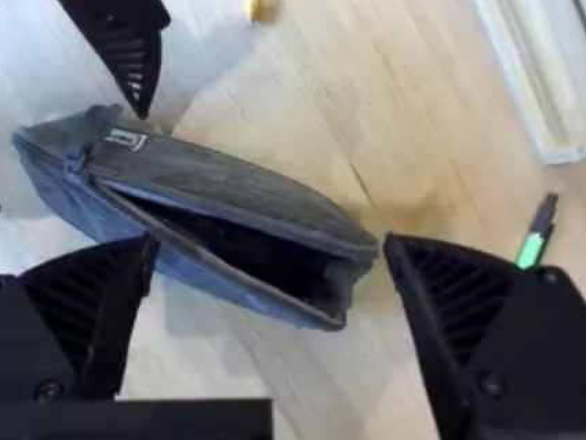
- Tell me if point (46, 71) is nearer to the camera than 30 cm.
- Nope.
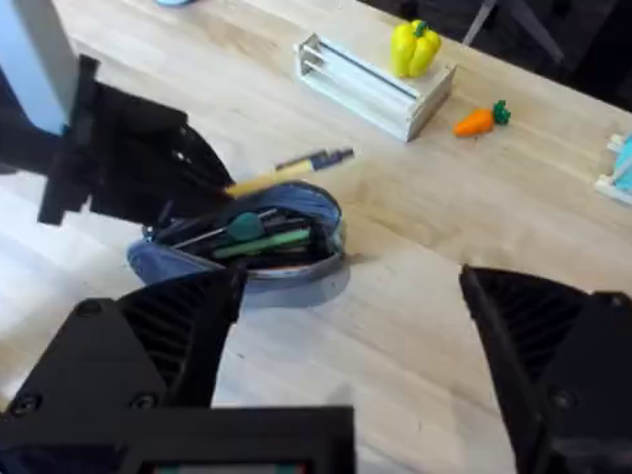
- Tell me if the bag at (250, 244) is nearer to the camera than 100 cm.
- Yep.
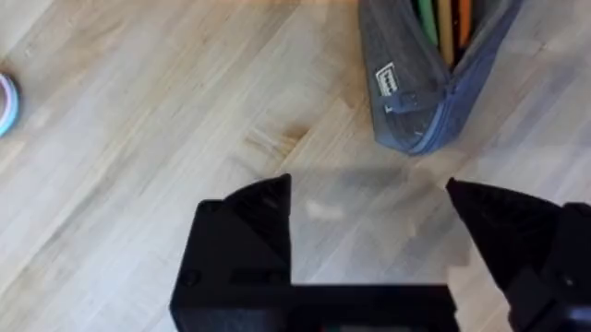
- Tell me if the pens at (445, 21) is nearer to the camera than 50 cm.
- Yep.
